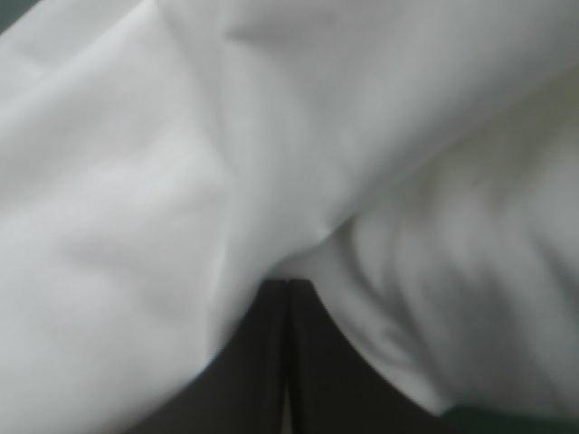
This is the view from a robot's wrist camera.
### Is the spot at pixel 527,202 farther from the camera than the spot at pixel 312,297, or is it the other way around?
the spot at pixel 527,202

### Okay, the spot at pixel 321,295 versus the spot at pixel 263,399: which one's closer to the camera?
the spot at pixel 263,399

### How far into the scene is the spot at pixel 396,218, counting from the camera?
around 0.133 m

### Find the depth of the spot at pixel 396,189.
around 0.137 m

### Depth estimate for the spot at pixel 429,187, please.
around 0.135 m

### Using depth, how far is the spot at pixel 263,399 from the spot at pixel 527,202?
around 0.100 m

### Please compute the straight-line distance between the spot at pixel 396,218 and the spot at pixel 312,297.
around 0.043 m

